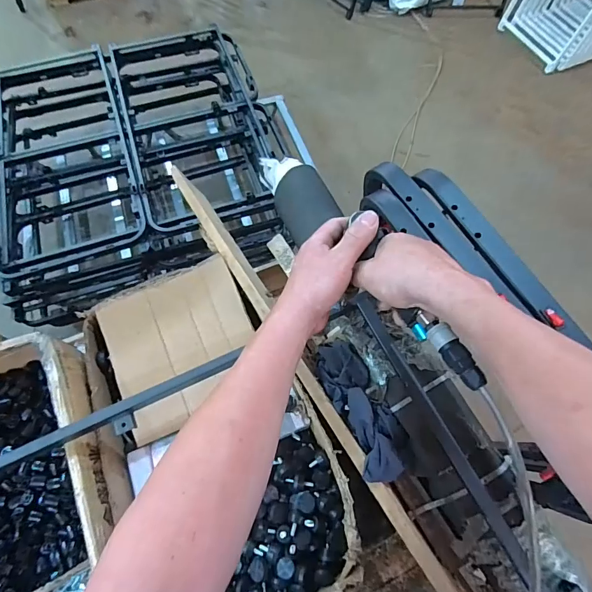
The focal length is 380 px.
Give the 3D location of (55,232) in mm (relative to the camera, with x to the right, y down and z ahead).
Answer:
(-1078, -287, 1727)

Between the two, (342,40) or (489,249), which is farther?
(342,40)

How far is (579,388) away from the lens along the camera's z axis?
0.871 ft

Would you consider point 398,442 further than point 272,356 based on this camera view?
Yes

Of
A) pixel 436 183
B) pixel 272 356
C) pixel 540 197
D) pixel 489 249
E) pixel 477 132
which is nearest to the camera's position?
pixel 272 356

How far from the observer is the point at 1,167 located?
137.4cm

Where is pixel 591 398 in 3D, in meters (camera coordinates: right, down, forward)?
(0.198, 0.069, 0.258)

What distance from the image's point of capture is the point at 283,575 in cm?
56.0

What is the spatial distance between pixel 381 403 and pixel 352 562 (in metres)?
0.220

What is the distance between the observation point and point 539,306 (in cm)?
45.4

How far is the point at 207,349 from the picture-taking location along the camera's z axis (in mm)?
690

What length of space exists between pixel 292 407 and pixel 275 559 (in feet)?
0.723

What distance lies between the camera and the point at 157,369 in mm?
684

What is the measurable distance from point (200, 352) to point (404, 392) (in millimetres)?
354

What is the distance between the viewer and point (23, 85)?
5.363ft

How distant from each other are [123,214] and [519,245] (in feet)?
5.774

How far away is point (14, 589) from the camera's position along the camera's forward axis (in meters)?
0.604

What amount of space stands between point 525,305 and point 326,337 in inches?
12.70

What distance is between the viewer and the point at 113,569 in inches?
10.02

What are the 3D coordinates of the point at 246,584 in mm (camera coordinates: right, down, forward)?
(-73, 424, 566)

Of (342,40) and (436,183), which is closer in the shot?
(436,183)

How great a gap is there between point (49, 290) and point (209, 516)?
1.370 m

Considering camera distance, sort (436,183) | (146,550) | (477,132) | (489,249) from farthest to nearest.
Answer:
(477,132)
(436,183)
(489,249)
(146,550)
